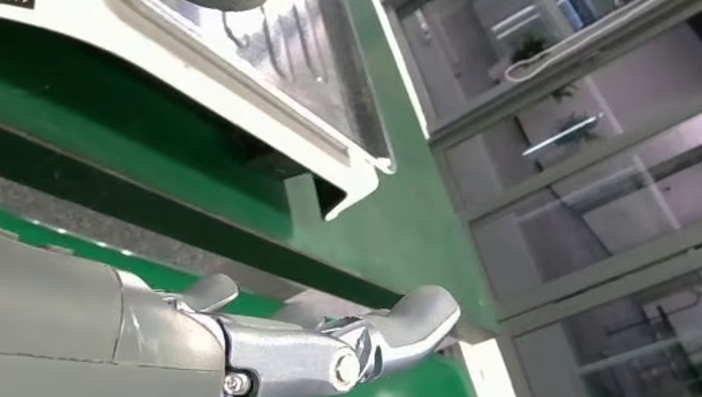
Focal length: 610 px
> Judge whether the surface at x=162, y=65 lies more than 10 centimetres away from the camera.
yes
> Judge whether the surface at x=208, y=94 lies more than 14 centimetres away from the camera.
yes
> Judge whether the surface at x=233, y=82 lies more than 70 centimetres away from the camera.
no
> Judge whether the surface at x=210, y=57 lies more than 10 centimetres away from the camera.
yes
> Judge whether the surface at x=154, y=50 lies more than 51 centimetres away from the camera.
no
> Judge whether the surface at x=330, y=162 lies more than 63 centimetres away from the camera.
no
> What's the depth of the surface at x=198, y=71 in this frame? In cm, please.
26.1
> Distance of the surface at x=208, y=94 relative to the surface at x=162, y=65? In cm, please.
2.8
